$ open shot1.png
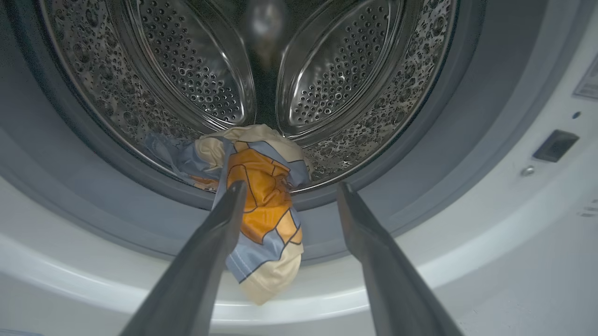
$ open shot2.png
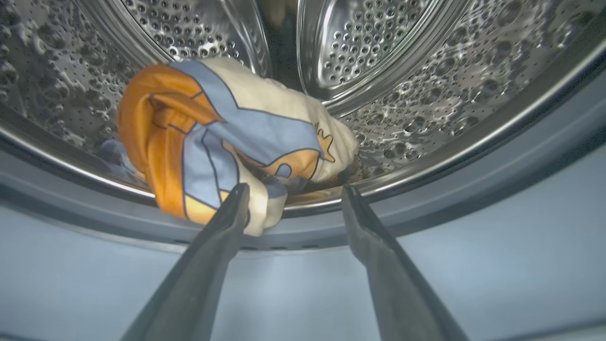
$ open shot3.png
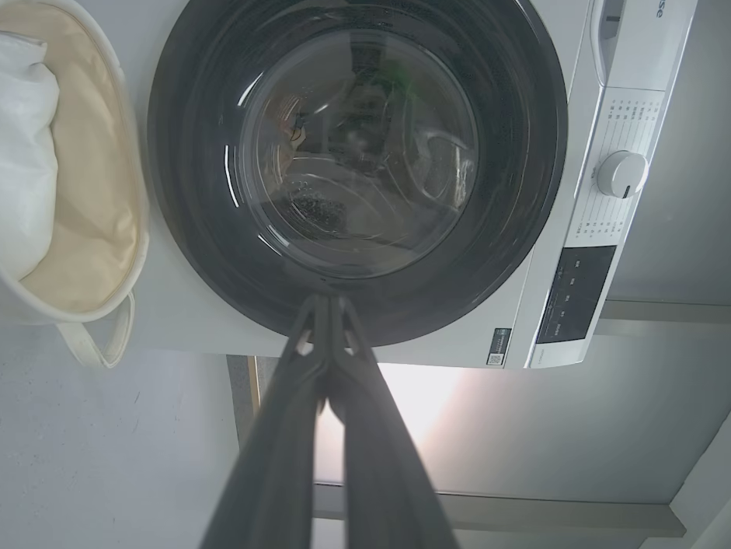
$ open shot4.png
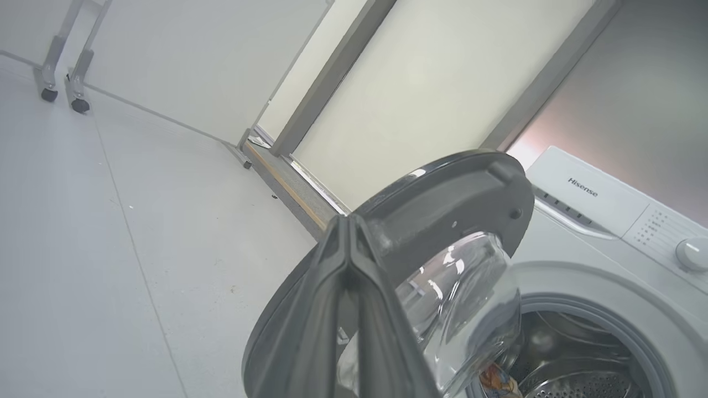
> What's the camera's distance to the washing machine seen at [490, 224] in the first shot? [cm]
18.0 centimetres.
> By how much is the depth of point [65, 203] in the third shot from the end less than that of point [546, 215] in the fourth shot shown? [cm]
39.8 centimetres.
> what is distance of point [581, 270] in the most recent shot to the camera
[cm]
48.5 centimetres.
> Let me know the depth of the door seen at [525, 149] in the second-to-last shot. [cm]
43.8 centimetres.
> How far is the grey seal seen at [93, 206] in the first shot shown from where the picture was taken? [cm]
18.0 centimetres.
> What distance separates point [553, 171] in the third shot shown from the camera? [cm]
43.8 centimetres.
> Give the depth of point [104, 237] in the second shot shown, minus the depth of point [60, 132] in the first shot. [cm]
-4.0 centimetres.
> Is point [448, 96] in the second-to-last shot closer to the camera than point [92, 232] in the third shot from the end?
No.
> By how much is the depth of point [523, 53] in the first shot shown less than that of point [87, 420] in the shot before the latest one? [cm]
59.9 centimetres.
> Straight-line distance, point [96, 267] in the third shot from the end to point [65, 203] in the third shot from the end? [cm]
4.5 centimetres.
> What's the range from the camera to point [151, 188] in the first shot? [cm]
22.9 centimetres.
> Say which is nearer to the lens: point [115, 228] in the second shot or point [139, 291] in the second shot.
Point [139, 291] in the second shot.
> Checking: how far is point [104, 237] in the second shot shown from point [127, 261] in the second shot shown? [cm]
2.1 centimetres.
